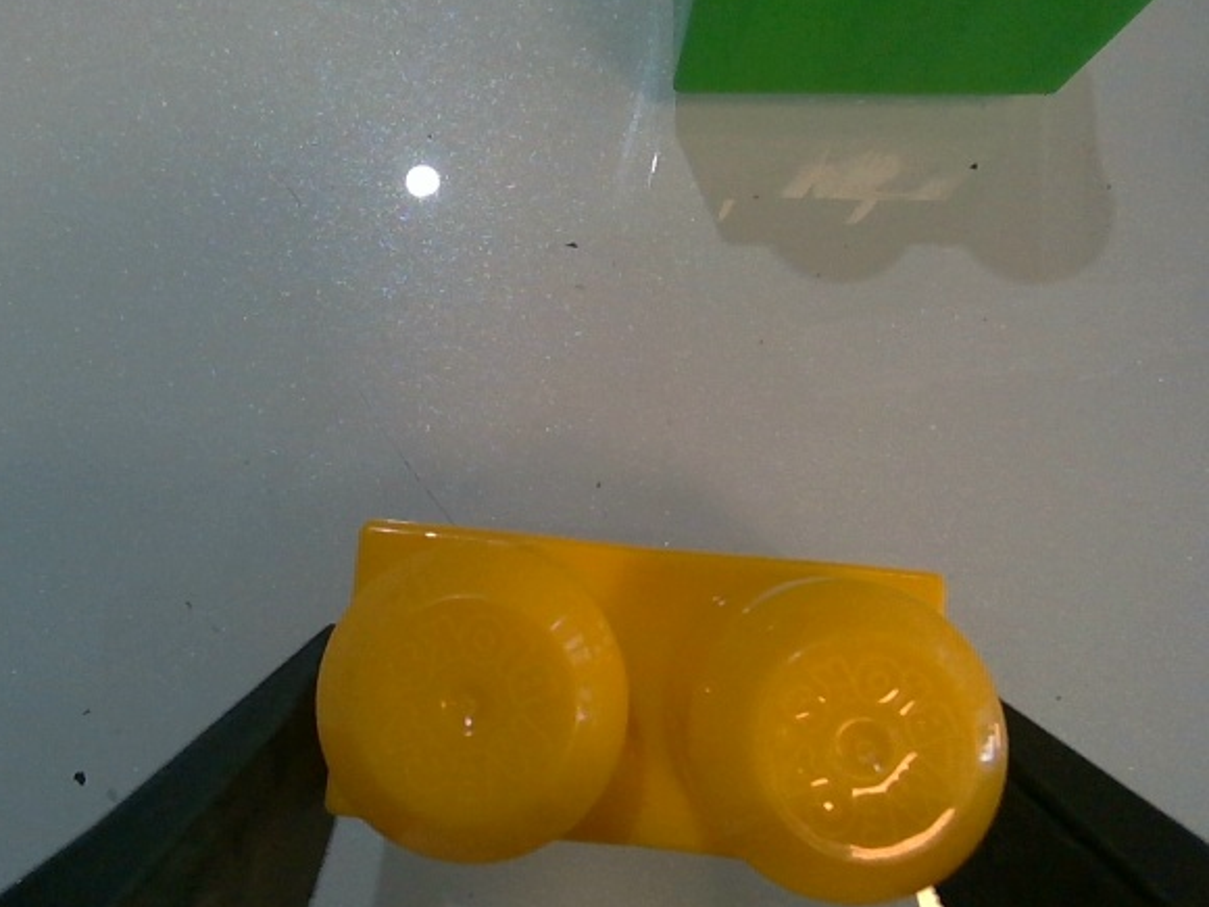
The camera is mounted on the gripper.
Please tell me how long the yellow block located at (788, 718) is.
5.6 cm
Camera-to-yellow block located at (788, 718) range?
6.5 cm
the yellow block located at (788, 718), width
2.8 cm
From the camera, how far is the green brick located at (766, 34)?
12.0 cm
